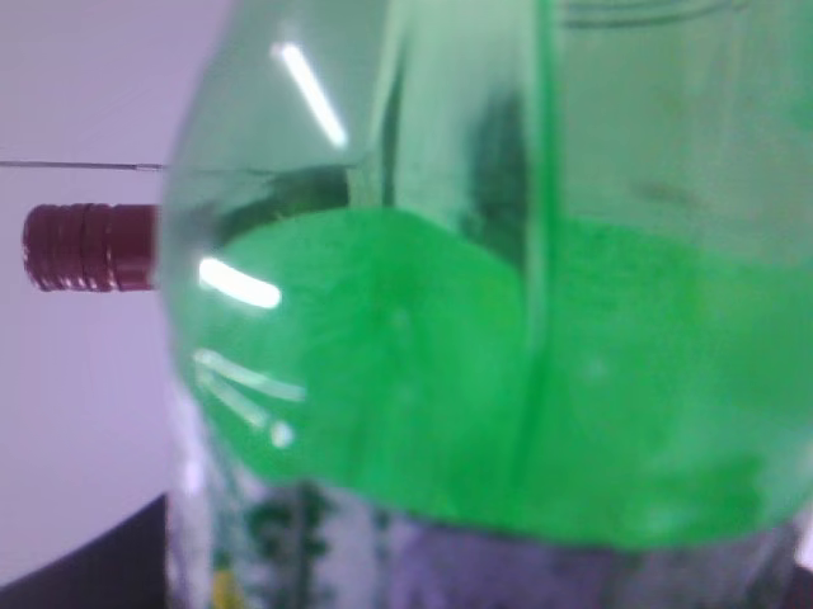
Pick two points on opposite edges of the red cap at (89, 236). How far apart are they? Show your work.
Physical span: about 2.9 cm
Edges: (88, 290), (90, 203)
Apparent span = sqrt((90 - 88)^2 + (290 - 203)^2) = 87 px
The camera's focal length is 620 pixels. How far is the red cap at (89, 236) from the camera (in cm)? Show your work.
Distance = focal length * physical span / apparent span = 620 * 2.9 / 87 = 20.7 cm
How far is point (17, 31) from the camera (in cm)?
37.4
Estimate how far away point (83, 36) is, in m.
0.380
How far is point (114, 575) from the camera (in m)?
0.066
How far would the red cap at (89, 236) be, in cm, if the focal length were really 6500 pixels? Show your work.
Distance = focal length * physical span / apparent span = 6500 * 2.9 / 87 = 216.7 cm
